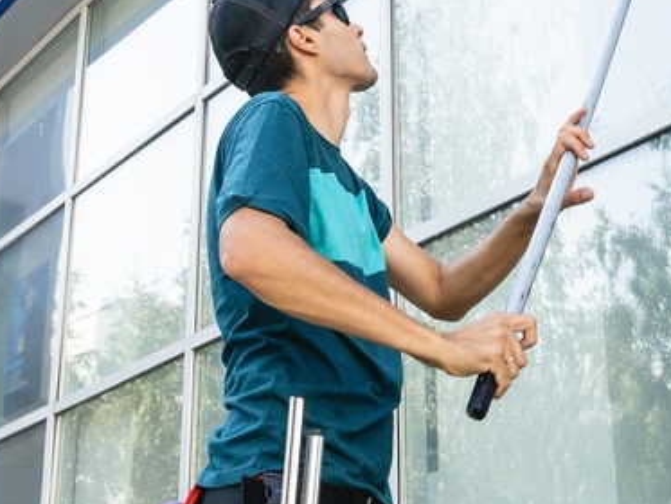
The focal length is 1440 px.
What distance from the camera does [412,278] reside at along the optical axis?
2926 millimetres

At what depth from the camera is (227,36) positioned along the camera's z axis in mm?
2756

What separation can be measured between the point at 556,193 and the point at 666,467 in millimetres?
1159

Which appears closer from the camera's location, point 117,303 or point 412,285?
point 412,285

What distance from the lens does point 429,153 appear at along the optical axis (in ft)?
15.4

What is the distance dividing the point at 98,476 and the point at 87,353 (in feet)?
1.97

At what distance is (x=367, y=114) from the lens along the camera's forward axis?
16.6ft

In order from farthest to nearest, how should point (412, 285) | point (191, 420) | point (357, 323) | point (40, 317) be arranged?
point (40, 317)
point (191, 420)
point (412, 285)
point (357, 323)

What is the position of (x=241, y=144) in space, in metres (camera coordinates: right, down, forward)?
(-0.15, -0.18, 2.39)

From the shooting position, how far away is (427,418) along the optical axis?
4.44m

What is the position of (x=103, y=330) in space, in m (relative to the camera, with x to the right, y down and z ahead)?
(-1.03, 0.34, 6.59)

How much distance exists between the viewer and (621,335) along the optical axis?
3.72 m

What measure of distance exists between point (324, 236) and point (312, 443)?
476 mm

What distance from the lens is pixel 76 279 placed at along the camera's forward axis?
6.94 m

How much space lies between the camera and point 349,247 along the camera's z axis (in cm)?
249

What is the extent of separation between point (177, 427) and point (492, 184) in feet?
6.64

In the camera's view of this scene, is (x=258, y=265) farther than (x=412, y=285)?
No

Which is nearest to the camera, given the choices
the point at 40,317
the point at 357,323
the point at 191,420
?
the point at 357,323

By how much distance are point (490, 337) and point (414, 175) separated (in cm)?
263

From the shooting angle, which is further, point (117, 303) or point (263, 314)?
point (117, 303)

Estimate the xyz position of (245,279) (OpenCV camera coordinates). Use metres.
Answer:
(-0.13, 0.04, 2.20)

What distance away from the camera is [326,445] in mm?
2311

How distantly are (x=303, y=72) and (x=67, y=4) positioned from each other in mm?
5172
